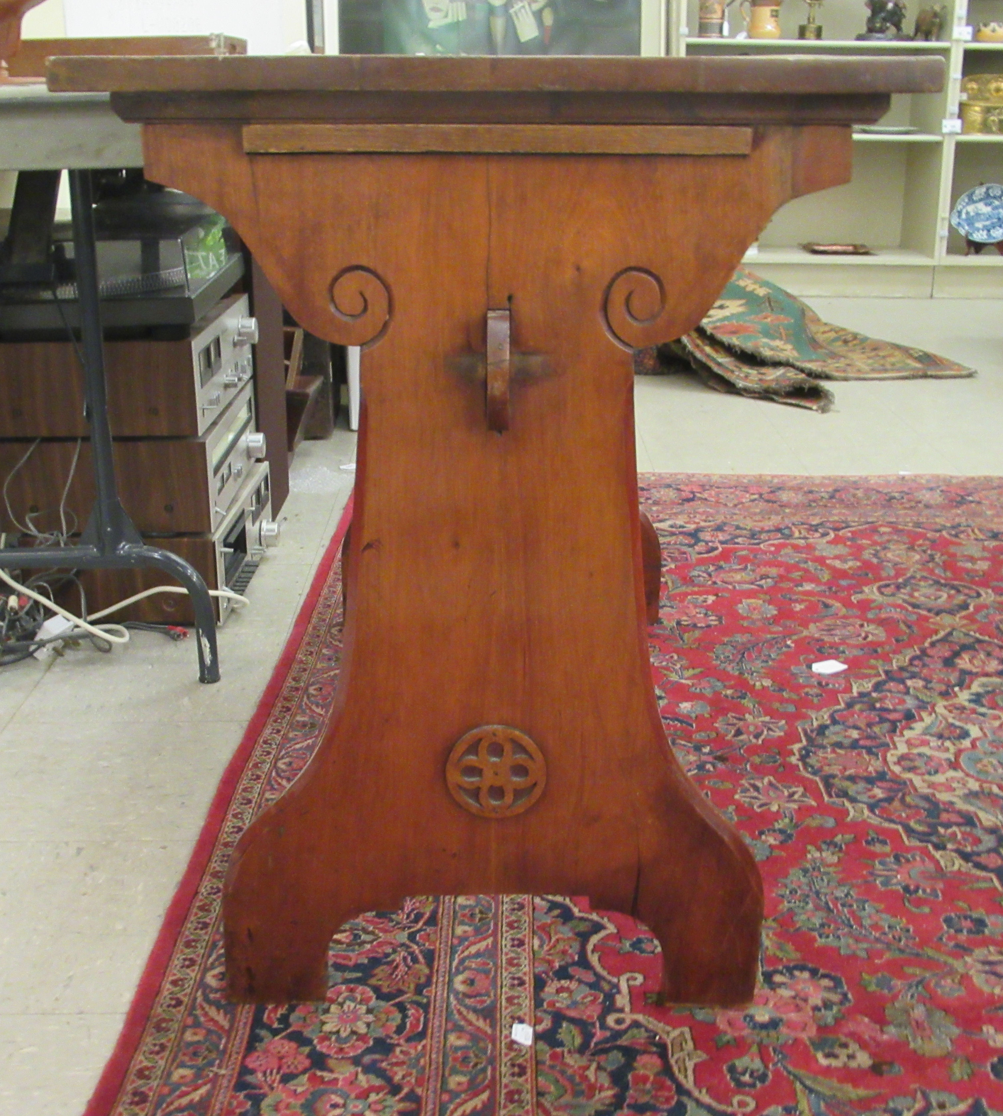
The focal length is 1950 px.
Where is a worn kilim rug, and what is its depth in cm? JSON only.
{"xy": [786, 348], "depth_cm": 403.7}
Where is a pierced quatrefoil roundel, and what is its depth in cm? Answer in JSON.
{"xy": [496, 771], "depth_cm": 166.6}
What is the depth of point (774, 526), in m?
2.86
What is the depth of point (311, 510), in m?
2.95
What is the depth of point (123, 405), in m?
2.33
